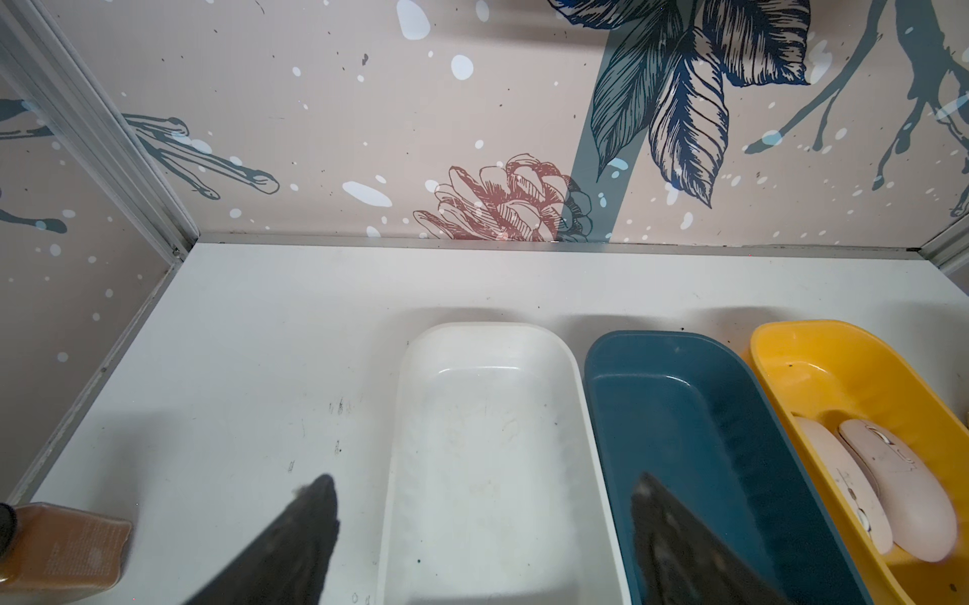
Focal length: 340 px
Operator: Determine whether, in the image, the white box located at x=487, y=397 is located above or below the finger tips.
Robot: In the image, the white box located at x=487, y=397 is above the finger tips.
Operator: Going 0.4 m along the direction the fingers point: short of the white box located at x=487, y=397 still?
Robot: nope
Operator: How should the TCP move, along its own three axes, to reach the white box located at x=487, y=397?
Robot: You'd move 0.006 m right, 0.162 m down and 0.210 m forward.
